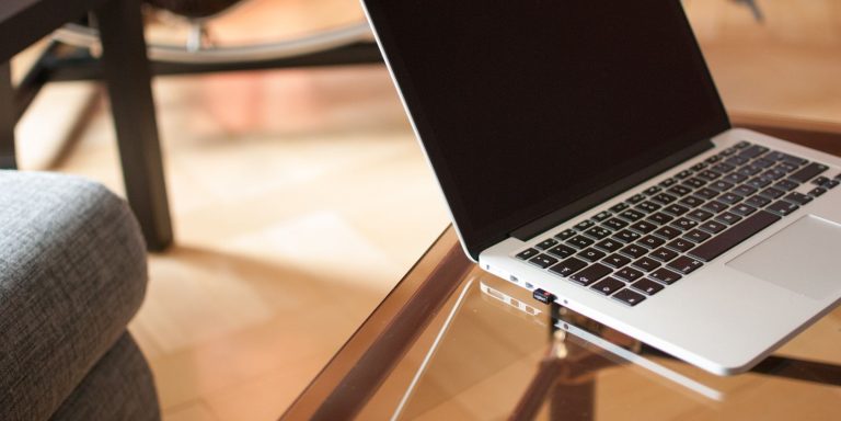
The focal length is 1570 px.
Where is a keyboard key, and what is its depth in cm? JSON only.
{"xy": [734, 236], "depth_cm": 121.9}
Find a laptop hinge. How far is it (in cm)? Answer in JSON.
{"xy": [609, 192], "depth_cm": 127.6}
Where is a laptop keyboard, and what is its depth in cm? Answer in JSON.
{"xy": [680, 223], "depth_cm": 123.9}
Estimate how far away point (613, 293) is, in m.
1.147
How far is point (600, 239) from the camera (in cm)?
121.4
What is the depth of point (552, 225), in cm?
123.4
